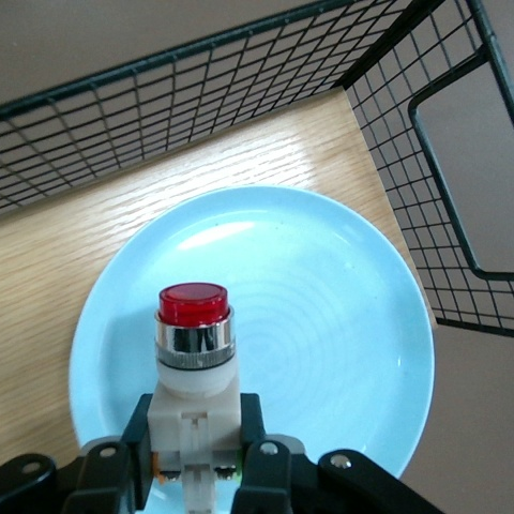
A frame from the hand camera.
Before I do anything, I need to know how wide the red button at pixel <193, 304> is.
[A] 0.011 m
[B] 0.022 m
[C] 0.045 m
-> B
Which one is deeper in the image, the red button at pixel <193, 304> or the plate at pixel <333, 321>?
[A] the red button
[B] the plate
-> B
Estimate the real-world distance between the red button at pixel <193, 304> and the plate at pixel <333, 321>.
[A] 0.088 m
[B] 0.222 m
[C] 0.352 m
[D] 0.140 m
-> D
